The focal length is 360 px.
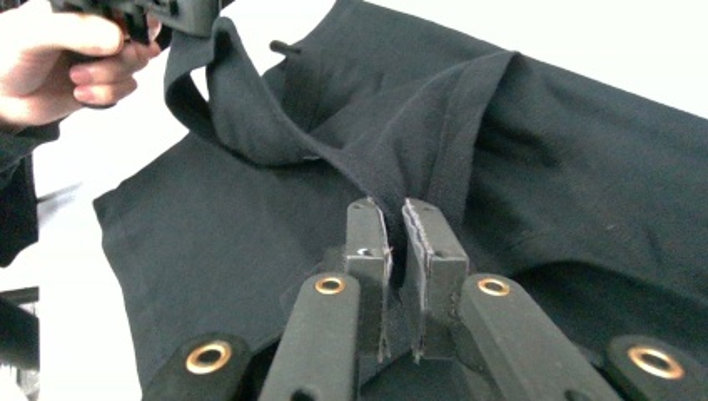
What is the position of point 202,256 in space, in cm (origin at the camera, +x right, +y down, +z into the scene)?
(-10.2, 3.8, 24.4)

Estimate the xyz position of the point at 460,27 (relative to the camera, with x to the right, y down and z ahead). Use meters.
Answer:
(0.085, -0.139, 0.290)

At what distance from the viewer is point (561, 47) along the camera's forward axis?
24.1cm

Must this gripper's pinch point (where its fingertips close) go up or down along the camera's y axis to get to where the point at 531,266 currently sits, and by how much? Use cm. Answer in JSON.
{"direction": "down", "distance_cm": 2.3}

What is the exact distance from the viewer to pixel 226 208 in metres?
0.262

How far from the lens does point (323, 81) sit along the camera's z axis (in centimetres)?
29.7

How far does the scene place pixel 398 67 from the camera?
280 mm

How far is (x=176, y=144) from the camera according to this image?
0.336 meters

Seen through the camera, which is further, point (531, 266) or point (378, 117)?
point (378, 117)

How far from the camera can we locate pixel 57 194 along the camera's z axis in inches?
14.35

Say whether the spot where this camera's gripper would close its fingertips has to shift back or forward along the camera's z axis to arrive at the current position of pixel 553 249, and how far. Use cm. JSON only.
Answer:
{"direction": "forward", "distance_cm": 4.7}

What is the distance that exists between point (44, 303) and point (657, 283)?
39.1 cm

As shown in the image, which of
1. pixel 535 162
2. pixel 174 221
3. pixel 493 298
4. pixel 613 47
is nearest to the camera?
pixel 493 298

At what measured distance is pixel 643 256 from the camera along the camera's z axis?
0.153 metres

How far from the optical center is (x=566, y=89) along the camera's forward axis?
0.203 metres

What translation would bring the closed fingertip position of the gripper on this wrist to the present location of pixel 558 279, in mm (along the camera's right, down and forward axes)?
(82, 29, 47)

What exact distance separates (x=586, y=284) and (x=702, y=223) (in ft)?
0.178

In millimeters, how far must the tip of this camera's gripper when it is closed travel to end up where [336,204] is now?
118

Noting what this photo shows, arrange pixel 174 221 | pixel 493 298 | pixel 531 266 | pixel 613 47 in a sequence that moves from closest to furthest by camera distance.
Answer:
pixel 493 298, pixel 531 266, pixel 613 47, pixel 174 221

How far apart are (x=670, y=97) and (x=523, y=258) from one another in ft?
0.425

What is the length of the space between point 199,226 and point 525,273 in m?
0.214

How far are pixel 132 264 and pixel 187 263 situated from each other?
0.174ft

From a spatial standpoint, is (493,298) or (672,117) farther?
(672,117)

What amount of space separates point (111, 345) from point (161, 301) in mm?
43

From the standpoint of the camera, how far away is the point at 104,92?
10.13 inches

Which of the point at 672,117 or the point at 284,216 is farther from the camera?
the point at 284,216

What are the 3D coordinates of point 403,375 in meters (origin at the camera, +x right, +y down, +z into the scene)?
(0.022, 0.078, 0.161)
